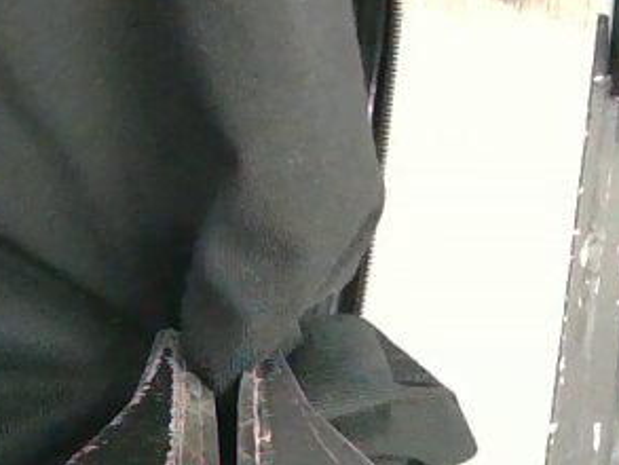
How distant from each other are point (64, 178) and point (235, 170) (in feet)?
0.121

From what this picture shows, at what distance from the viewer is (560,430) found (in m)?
0.424

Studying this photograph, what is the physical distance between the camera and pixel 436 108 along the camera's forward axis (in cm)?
40.6

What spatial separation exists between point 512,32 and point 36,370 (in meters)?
0.348

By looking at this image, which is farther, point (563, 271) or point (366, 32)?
point (563, 271)

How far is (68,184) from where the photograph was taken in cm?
14.7

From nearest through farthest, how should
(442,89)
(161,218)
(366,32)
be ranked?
(161,218)
(366,32)
(442,89)

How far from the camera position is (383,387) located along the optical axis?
149mm

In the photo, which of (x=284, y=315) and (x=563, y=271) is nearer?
(x=284, y=315)

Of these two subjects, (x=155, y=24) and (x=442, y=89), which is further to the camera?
(x=442, y=89)

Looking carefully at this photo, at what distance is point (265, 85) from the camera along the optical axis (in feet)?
0.435

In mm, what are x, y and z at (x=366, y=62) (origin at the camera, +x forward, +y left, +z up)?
(252, -17, 51)

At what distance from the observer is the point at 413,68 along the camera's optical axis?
401 millimetres

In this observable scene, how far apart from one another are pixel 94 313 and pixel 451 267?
0.273 meters

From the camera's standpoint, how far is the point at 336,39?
0.142m

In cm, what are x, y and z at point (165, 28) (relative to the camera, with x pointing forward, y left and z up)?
(13.8, 2.4, 3.4)

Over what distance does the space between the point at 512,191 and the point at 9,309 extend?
31.9 centimetres

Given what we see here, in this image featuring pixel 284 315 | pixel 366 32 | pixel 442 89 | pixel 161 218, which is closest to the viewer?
pixel 284 315

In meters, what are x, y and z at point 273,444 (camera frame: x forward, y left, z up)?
(0.093, 0.004, -0.024)

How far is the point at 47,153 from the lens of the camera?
147mm

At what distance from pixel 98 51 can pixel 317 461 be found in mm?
88

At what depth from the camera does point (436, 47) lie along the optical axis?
1.343 ft

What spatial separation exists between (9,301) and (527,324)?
0.319 m
